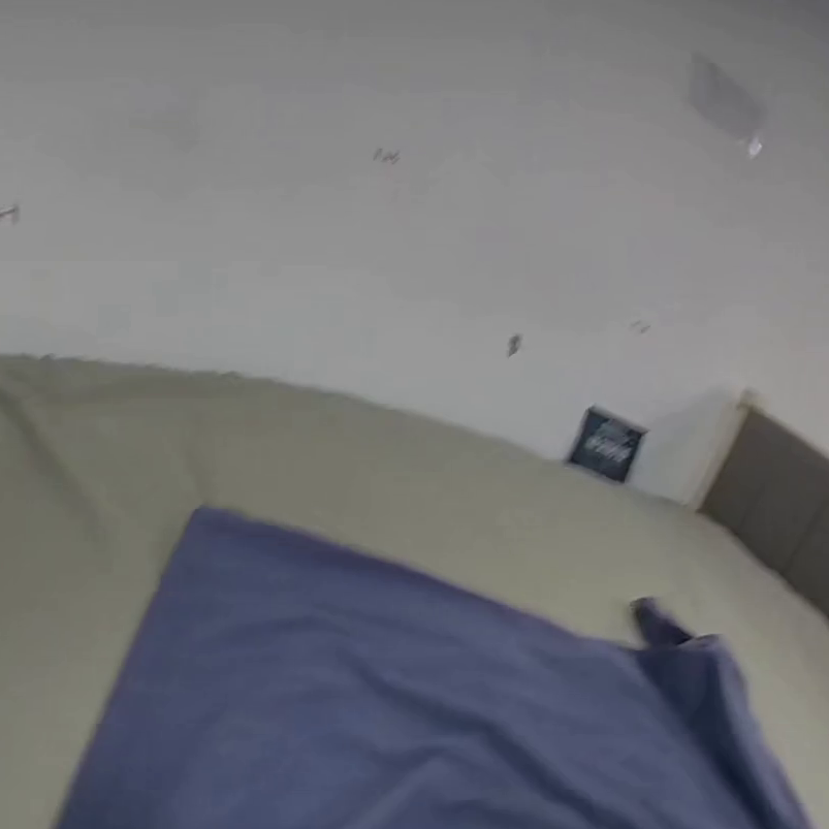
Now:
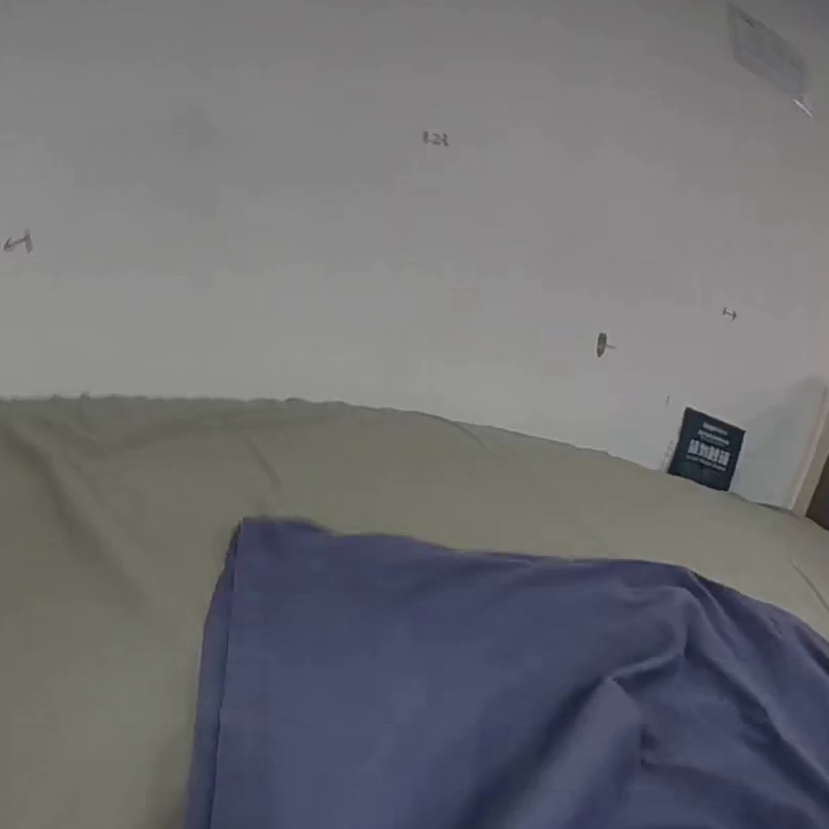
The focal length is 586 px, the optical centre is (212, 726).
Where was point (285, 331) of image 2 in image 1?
[230, 313]
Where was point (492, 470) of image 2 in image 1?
[391, 442]
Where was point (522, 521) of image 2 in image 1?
[403, 481]
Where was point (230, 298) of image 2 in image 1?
[186, 281]
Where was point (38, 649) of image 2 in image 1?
[20, 534]
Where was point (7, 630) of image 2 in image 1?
out of view
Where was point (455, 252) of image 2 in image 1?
[389, 256]
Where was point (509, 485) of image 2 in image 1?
[402, 454]
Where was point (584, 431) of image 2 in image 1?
[492, 419]
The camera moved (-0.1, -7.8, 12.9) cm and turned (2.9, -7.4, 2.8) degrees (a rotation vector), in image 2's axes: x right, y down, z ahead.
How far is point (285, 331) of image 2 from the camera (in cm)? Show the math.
In image 1: (230, 313)
Lens distortion: too large to triangulate
Depth by eye ≈ 78.9 cm
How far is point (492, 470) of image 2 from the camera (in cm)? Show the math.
In image 1: (391, 442)
Lens distortion: too large to triangulate
Depth by eye ≈ 60.0 cm
